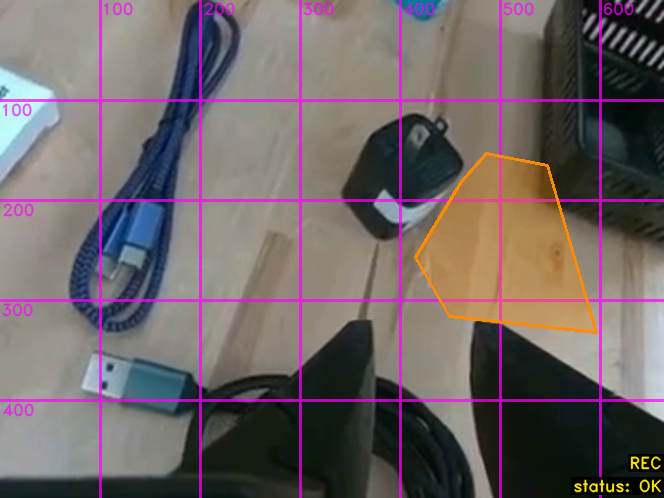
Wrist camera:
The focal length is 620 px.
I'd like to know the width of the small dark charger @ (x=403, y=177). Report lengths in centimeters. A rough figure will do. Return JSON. {"answer_cm": 5}
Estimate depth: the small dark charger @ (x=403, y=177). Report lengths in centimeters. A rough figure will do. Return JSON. {"answer_cm": 23}
